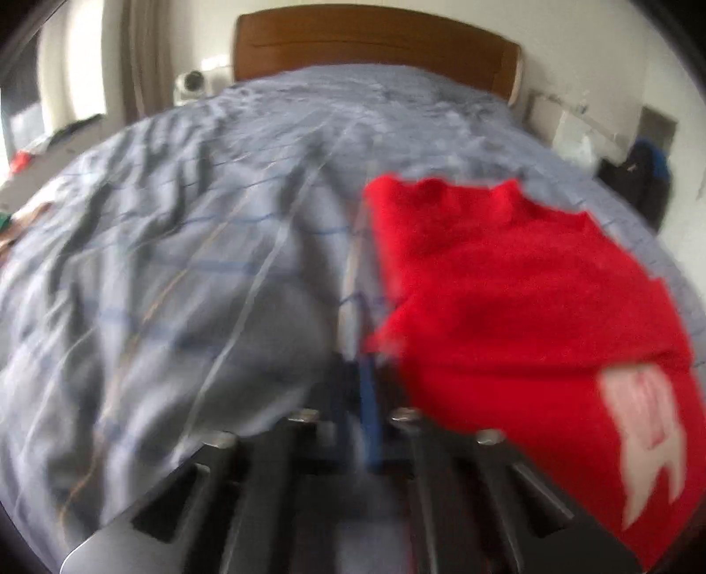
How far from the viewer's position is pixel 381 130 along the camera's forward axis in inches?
15.28

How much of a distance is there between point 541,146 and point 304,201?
0.817 meters

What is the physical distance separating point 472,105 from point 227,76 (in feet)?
5.049

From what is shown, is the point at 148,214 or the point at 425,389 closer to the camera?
the point at 425,389

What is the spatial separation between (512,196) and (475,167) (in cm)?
9.2

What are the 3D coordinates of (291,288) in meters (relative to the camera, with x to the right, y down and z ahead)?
(-0.030, -0.001, 0.136)

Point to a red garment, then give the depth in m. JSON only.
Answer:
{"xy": [508, 309], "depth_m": 0.125}

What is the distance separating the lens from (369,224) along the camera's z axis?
0.593 feet

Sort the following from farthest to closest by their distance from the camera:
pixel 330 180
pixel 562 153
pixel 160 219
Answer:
pixel 562 153 → pixel 330 180 → pixel 160 219

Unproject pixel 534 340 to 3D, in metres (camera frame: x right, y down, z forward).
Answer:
(0.094, 0.025, 0.114)

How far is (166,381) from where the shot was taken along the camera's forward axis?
0.299 ft

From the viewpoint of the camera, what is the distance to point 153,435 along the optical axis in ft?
0.246

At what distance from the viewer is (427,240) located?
0.154m

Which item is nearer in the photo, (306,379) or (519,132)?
(306,379)

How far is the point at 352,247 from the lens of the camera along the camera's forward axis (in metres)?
0.164

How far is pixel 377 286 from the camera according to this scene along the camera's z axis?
144mm

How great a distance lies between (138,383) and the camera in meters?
0.088

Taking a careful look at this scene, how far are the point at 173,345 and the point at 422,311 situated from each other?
0.376 ft
